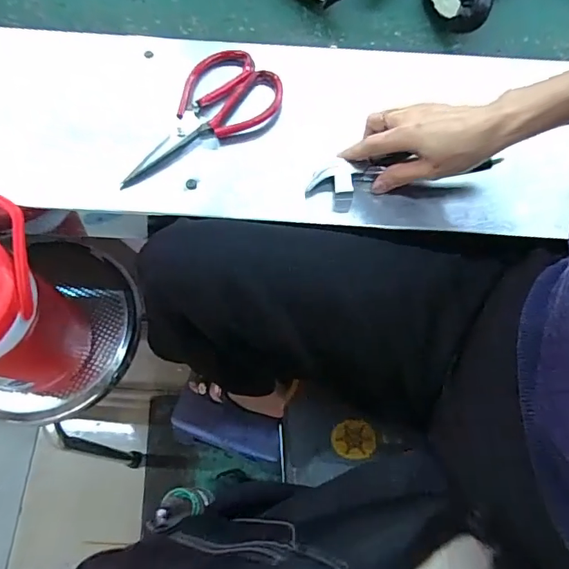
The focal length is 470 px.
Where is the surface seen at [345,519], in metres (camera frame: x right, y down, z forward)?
(0.035, 0.134, 0.273)

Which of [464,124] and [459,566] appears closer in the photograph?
[459,566]

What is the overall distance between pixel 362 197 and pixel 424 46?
257mm

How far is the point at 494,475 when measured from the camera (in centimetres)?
39.3

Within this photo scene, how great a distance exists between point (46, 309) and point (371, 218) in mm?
454

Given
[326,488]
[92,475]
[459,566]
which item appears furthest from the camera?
[92,475]

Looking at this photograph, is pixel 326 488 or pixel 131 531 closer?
pixel 326 488

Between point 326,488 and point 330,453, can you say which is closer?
point 326,488

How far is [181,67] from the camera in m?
0.550

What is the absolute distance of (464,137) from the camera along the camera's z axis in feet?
1.304

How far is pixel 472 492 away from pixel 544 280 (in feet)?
0.600

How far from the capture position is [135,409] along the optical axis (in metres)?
1.140

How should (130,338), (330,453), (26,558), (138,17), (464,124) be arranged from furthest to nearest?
(26,558)
(130,338)
(138,17)
(330,453)
(464,124)

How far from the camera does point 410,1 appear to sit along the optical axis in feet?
2.042

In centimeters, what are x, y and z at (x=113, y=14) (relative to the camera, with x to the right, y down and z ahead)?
(-21.7, -34.3, 58.2)

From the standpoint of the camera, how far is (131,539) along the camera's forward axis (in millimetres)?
1137

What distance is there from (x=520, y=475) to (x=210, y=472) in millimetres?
832

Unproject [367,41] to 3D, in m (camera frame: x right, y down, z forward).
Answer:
(0.103, -0.302, 0.569)

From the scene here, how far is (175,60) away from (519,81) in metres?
0.413

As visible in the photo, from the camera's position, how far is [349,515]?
27.6cm

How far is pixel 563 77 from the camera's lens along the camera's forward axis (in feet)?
1.211

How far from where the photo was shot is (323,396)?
20.74 inches

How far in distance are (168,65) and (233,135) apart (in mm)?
138
